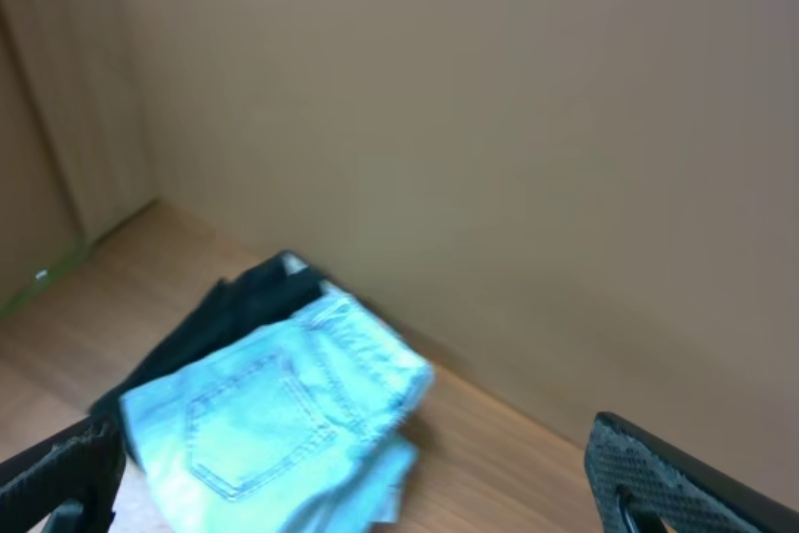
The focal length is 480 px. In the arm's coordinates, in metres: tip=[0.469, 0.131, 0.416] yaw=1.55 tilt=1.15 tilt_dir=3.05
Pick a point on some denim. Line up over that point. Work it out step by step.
Denim: at (261, 428)
Where the gripper would land: below the image
Error right in the image: about -0.030 m
Error up in the image: about 0.136 m
Image right, in the arm's axes = (cos(yaw), sin(yaw)) = (cos(1.55), sin(1.55)) = (0.021, 1.000)
Image up, in the arm's axes = (-sin(yaw), cos(yaw)) = (-1.000, 0.021)
Move = error right * image right + error up * image up = -0.030 * (0.021, 1.000) + 0.136 * (-1.000, 0.021) = (-0.137, -0.027) m
New position = tip + move = (0.469, 0.131) + (-0.137, -0.027) = (0.332, 0.104) m
Distance to move = sqrt((-0.137)^2 + (-0.027)^2) = 0.140 m
Lined up already (within 0.02 m)? 0.140 >= 0.02, so no
